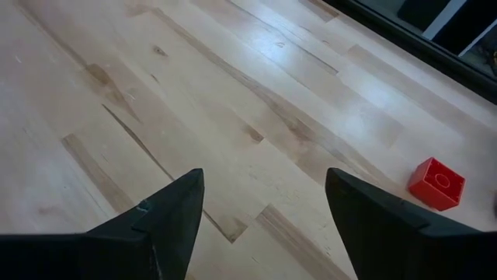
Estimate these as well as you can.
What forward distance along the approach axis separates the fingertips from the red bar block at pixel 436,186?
9.0 cm.

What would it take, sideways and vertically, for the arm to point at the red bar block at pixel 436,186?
15.0 cm to the right and 5.7 cm down.

